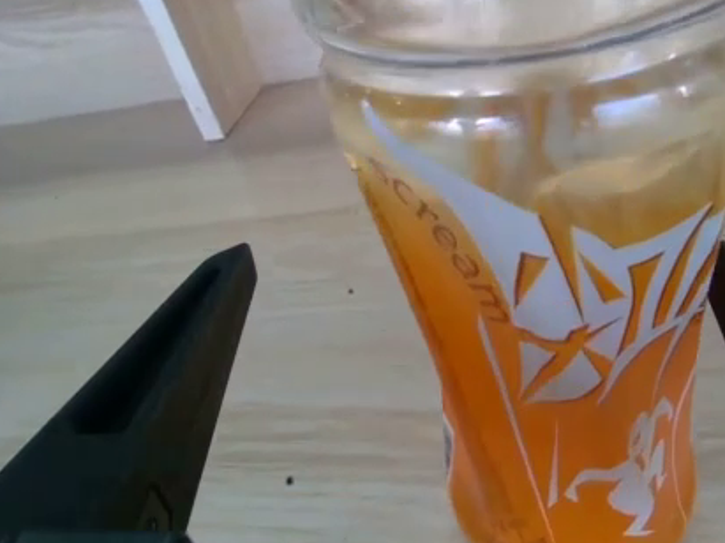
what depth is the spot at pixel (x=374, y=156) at 7.8cm
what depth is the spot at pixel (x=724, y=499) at 16.9cm
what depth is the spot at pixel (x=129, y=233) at 41.3cm
